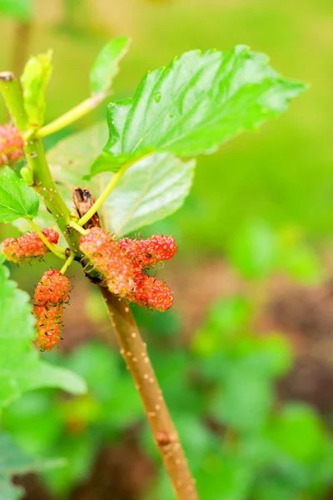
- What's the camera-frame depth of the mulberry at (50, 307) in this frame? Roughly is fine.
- Measured from the camera, the mulberry at (50, 307) is 27 centimetres away.
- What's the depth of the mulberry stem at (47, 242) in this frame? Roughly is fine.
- Measured from the camera, the mulberry stem at (47, 242) is 28 centimetres away.
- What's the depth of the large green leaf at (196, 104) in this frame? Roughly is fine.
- Measured from the camera, the large green leaf at (196, 104) is 27 centimetres away.
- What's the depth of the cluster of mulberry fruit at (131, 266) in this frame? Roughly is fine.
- Measured from the camera, the cluster of mulberry fruit at (131, 266) is 27 centimetres away.
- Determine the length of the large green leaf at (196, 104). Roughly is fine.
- Lengthwise, the large green leaf at (196, 104) comes in at around 7 centimetres.
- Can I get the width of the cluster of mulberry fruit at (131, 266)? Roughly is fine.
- The width across the cluster of mulberry fruit at (131, 266) works out to 2 centimetres.
